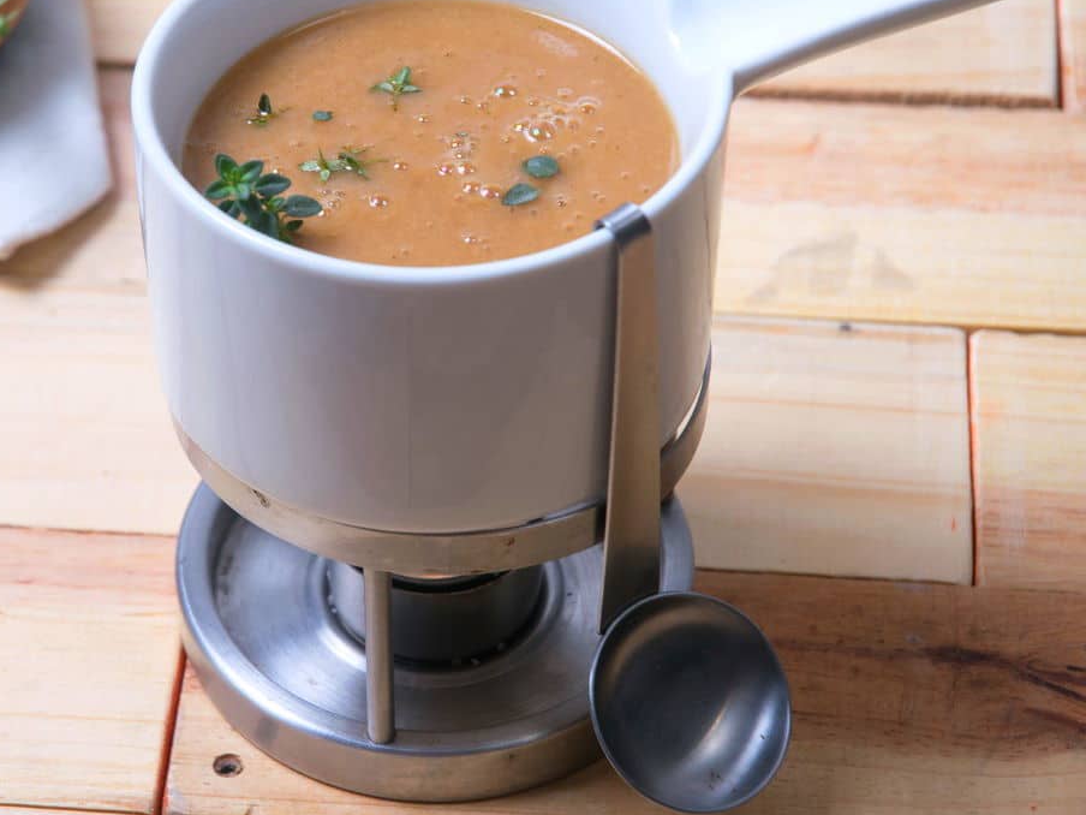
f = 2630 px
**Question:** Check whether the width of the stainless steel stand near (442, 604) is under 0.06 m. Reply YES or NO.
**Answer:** NO

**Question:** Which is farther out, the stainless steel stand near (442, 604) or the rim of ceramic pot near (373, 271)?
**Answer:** The stainless steel stand is the farther one.

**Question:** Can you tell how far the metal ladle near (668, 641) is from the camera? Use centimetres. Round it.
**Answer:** Depth: 67 cm.

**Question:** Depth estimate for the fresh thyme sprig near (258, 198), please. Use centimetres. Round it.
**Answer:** 60 cm, roughly.

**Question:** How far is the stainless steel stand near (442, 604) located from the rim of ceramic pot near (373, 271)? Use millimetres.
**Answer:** Estimated: 160 mm.

